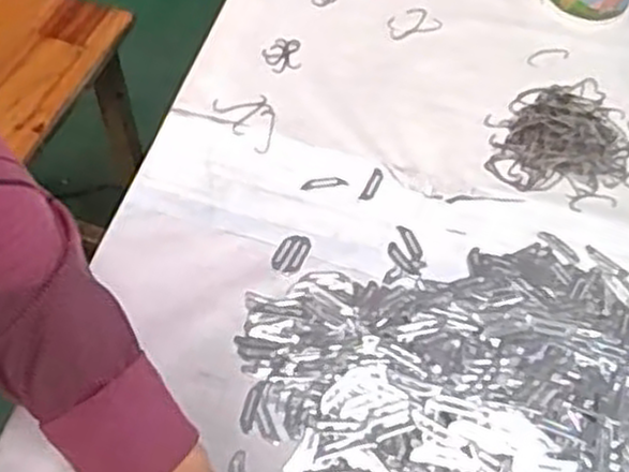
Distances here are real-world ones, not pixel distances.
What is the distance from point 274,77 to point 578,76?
0.261m

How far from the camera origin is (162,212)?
0.607 m

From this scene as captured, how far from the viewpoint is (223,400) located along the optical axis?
527mm

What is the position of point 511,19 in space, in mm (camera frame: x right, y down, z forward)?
(180, -197, 761)

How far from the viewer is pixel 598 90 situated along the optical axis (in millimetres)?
714

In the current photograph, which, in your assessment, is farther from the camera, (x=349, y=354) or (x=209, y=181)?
(x=209, y=181)

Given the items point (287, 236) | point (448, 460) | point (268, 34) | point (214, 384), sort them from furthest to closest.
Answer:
point (268, 34) > point (287, 236) > point (214, 384) > point (448, 460)

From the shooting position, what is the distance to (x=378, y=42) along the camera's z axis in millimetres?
735

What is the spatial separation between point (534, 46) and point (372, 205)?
241 millimetres

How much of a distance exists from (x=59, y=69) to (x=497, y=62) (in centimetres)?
48.5

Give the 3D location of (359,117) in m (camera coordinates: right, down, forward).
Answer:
(0.037, -0.097, 0.677)

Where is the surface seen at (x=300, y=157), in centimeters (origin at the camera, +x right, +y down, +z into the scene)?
(-1.1, -6.2, 64.9)

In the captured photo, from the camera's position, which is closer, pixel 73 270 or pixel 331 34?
pixel 73 270

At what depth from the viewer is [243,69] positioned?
70.1 centimetres

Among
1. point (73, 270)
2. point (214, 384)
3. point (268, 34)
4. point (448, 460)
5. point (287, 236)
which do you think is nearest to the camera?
point (73, 270)

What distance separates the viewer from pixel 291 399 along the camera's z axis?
0.523 m

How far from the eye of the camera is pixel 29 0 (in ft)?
3.168

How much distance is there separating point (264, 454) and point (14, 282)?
22.0 centimetres

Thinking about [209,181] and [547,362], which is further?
[209,181]

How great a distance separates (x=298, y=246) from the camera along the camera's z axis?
59.4 cm

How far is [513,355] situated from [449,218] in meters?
0.133

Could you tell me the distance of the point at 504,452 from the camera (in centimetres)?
48.6

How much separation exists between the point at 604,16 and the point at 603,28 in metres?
0.010
